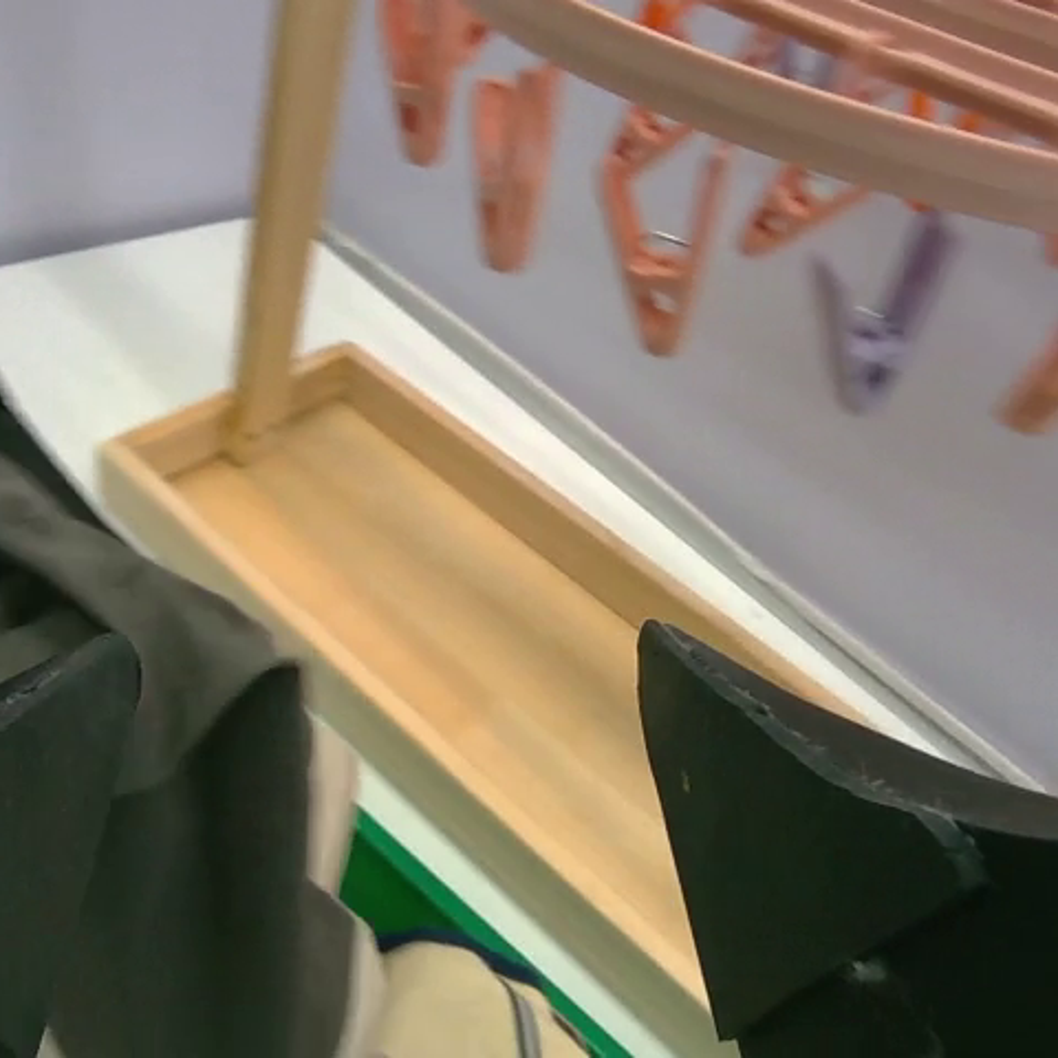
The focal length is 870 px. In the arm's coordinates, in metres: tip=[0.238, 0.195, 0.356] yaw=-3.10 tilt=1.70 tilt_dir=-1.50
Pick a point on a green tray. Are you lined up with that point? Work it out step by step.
Green tray: at (393, 891)
Where the gripper would land if it went straight down: below the image
Error right in the image: about 0.057 m
Error up in the image: about 0.097 m
Image right, in the arm's axes = (cos(yaw), sin(yaw)) = (cos(-3.10), sin(-3.10)) = (-0.999, -0.042)
Image up, in the arm's axes = (-sin(yaw), cos(yaw)) = (0.042, -0.999)
Move = error right * image right + error up * image up = 0.057 * (-0.999, -0.042) + 0.097 * (0.042, -0.999) = (-0.053, -0.099) m
New position = tip + move = (0.238, 0.195) + (-0.053, -0.099) = (0.185, 0.096) m
Distance to move = sqrt((-0.053)^2 + (-0.099)^2) = 0.112 m
Lined up (within 0.02 m)? 0.112 >= 0.02, so no
